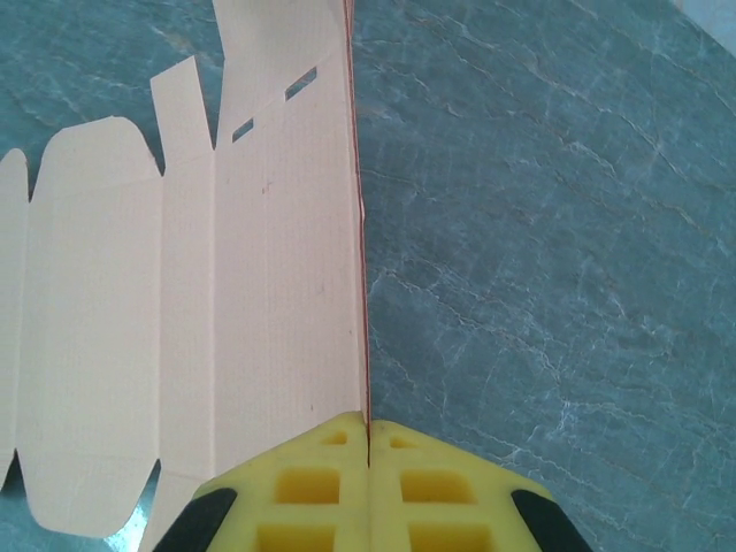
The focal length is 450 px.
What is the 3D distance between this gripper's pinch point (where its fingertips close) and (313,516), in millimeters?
36

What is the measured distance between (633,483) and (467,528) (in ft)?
0.944

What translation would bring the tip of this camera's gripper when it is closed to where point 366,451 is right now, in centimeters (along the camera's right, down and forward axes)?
(-0.1, -0.5, -1.8)

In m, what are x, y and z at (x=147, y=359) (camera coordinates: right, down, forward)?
(-0.126, 0.049, 0.251)

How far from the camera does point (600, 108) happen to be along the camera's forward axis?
0.331 metres

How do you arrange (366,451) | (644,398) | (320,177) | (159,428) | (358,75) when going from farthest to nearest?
(358,75)
(644,398)
(159,428)
(320,177)
(366,451)

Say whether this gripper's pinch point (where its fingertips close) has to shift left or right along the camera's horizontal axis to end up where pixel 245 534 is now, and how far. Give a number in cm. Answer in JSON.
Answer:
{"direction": "left", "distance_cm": 1.6}

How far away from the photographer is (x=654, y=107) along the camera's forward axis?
334 millimetres

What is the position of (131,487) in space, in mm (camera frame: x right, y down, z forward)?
(-131, 117, 242)

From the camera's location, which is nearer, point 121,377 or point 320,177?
point 320,177

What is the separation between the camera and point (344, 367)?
13.4cm

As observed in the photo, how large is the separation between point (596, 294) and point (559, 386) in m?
0.068

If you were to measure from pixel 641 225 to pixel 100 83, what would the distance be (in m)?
0.391

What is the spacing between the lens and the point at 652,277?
30.8 centimetres

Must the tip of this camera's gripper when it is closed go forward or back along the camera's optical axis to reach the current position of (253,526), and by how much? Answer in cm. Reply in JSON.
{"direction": "back", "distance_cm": 3.7}

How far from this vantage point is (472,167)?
0.315 meters

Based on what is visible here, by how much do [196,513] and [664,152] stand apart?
0.379m

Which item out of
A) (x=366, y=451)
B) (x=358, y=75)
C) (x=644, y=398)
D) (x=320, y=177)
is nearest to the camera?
(x=366, y=451)

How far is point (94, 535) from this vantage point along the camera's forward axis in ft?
0.792

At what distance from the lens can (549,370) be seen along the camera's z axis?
291 millimetres

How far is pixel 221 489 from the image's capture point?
6.4 cm

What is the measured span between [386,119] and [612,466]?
274mm

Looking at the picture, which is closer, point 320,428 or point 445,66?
point 320,428

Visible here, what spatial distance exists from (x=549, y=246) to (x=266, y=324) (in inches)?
8.34

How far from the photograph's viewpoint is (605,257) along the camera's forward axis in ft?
1.013

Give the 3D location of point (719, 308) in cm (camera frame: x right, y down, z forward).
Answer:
(23.9, 2.5, 30.7)

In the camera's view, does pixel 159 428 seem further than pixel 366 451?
Yes
